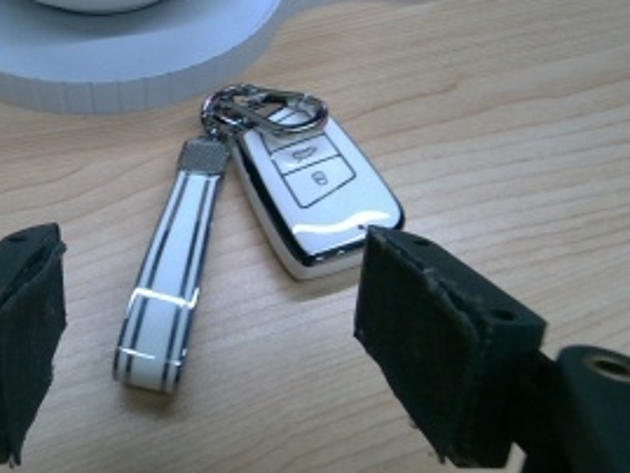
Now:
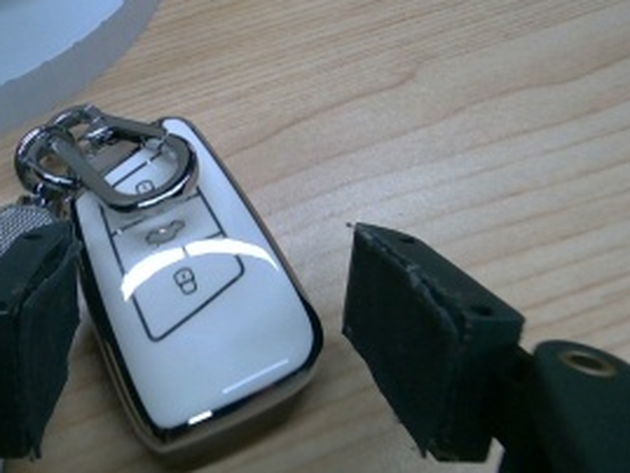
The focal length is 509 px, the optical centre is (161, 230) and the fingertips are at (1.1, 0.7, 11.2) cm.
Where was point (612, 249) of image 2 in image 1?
[592, 195]
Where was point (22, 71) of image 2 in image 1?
[200, 60]
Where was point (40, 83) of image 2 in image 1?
[209, 70]
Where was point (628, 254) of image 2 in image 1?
[603, 199]
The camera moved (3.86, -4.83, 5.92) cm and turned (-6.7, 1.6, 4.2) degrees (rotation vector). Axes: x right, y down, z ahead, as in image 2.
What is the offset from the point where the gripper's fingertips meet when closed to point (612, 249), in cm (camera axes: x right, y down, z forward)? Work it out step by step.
Same point in image 1: (592, 195)
Lens distortion: small
Without the rotation = (592, 195) rotated by (6.7, -1.6, -4.2) degrees = (570, 105)
Shift in y = 105 − 249 = -144 px
Pixels from centre = 105 − 230 = -125 px
Depth = (focal length × move down − pixels from centre × move ahead) / shift = (509 × (-4.83) − (-125) × 5.92) / (-144) = (-2458.47 − (-740)) / (-144) = -1718.47 / (-144) = 11.9 cm
Right of the camera ≈ 10.7 cm
Down from the camera ≈ 0.4 cm
From the fingertips = (right, down, depth) − fingertips = (10.7, 0.4, 11.9) − (1.1, 0.7, 11.2) = (9.6, -0.3, 0.7) cm
Between the fingers? no
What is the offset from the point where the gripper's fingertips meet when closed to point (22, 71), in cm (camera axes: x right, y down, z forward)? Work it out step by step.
Same point in image 1: (200, 60)
Lens distortion: small
Without the rotation = (200, 60) rotated by (6.7, -1.6, -4.2) degrees = (172, -11)
Shift in x = 172 − 22 = 150 px
Pixels from centre = 172 − 161 = 11 px
Depth = (focal length × move right − pixels from centre × move ahead) / shift = (509 × 3.86 − 11 × 5.92) / 150 = (1964.74 − 65.12) / 150 = 1899.62 / 150 = 12.7 cm
Right of the camera = (x − centre x) × depth / focal length = (22 − 161) × 12.7 / 509 = -3.5 cm
Down from the camera = (y − centre y) × depth / focal length = (71 − 230) × 12.7 / 509 = -4.0 cm
From the fingertips = (right, down, depth) − fingertips = (-3.5, -4.0, 12.7) − (1.1, 0.7, 11.2) = (-4.6, -4.7, 1.5) cm
Between the fingers? no
